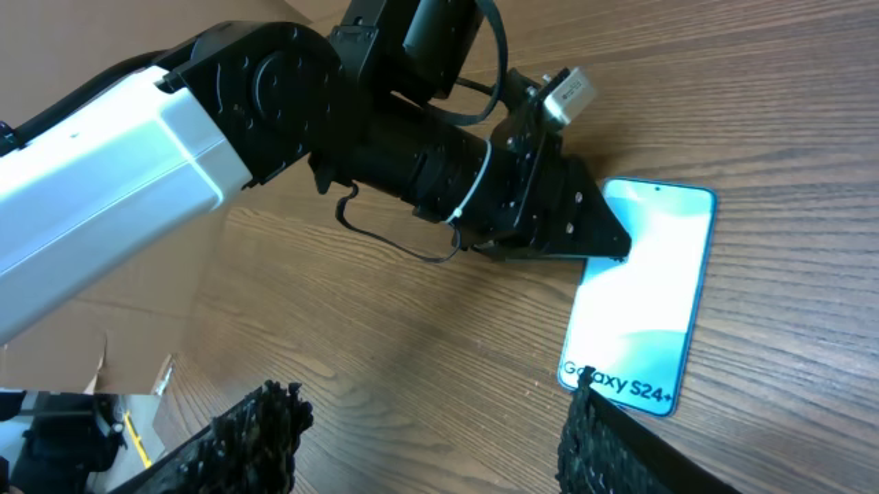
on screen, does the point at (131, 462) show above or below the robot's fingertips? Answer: below
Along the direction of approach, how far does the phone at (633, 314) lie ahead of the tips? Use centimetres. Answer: 19.7 centimetres
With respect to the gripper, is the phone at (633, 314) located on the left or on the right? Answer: right
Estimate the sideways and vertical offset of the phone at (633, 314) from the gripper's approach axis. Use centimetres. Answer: right: 14.0 centimetres, down: 10.6 centimetres
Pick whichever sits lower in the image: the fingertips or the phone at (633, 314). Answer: the fingertips
